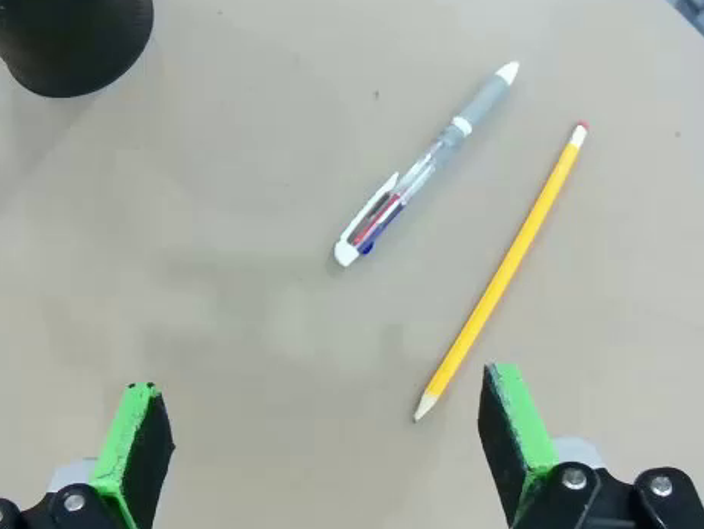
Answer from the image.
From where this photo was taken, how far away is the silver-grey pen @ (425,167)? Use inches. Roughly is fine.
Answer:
Depth: 10 inches.
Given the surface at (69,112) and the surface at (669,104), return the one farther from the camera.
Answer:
Farther: the surface at (669,104)
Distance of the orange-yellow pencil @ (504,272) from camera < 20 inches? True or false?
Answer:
true
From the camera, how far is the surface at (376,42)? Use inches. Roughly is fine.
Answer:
The surface at (376,42) sits about 10 inches away.
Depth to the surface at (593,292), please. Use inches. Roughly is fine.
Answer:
Approximately 11 inches.
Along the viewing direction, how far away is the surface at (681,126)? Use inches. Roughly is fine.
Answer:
12 inches or so.
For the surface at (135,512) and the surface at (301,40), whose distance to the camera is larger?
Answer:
The surface at (301,40) is the farther one.
